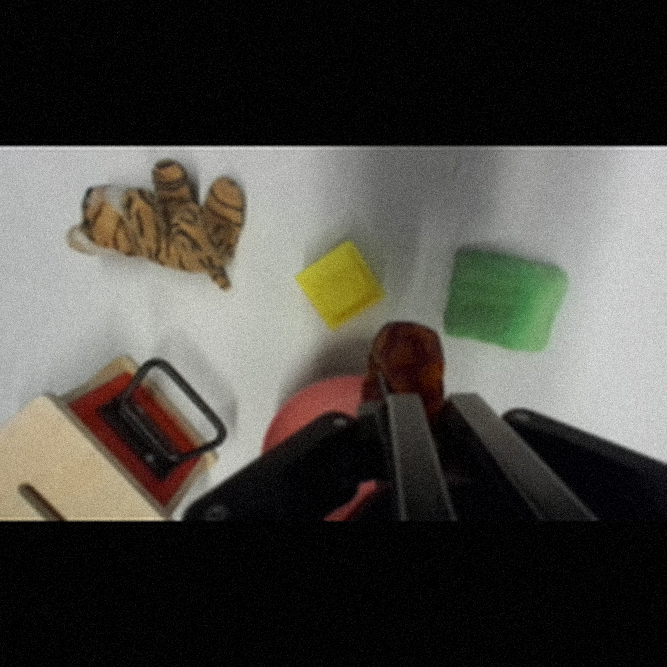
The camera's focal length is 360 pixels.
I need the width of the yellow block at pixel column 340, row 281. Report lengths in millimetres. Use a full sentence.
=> The span of the yellow block at pixel column 340, row 281 from edge to edge is 54 mm.
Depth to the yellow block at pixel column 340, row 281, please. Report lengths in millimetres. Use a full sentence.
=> In this image, the depth of the yellow block at pixel column 340, row 281 is roughly 299 mm.
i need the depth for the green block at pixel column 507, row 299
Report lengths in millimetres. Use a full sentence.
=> The scene depth at the green block at pixel column 507, row 299 is 300 mm.
